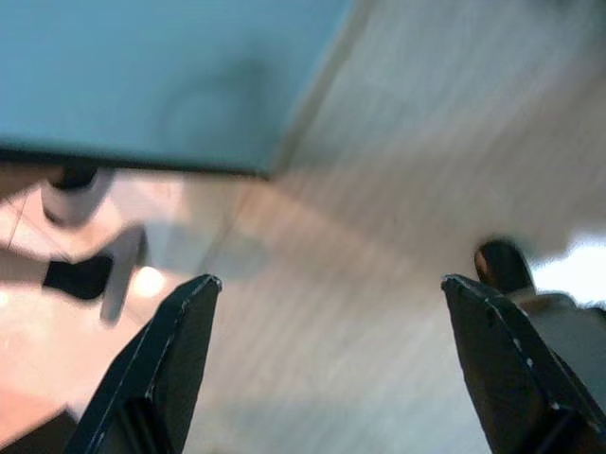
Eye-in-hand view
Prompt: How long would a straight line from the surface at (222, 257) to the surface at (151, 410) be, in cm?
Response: ~75.2 centimetres

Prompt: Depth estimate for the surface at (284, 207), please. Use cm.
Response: The depth is 73.3 centimetres.

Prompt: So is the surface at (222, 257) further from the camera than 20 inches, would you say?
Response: yes

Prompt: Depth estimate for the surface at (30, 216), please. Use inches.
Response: Looks like 37.9 inches.

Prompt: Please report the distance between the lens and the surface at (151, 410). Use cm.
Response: The camera is 6.8 centimetres from the surface at (151, 410).

